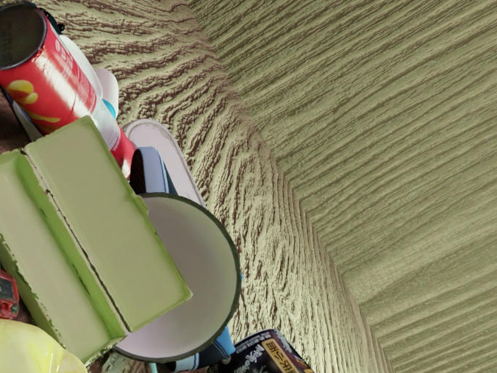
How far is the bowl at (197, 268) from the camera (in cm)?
63.5
